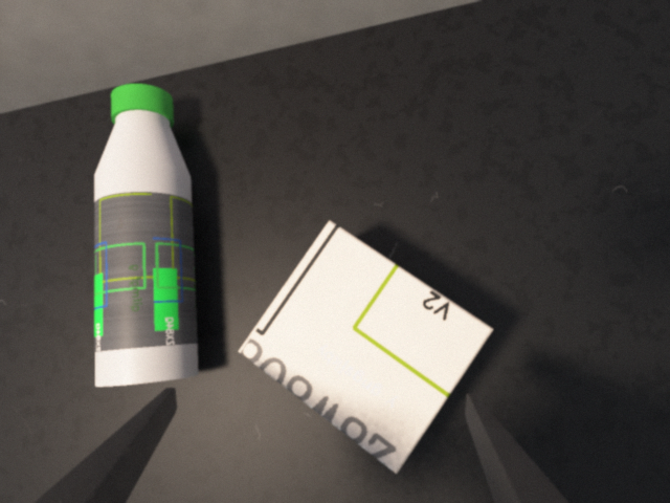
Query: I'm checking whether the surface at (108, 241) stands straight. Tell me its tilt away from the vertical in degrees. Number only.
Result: 75
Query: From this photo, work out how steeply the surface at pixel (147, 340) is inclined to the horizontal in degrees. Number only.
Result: 29
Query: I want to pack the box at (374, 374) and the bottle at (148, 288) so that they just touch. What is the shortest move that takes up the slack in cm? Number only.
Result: 3.2
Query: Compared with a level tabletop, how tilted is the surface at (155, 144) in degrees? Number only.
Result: 49
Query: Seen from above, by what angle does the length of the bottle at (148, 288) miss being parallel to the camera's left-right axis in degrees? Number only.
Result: 85
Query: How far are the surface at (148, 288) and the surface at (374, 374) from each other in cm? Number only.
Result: 10.7
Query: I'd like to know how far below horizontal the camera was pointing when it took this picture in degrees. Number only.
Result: 77
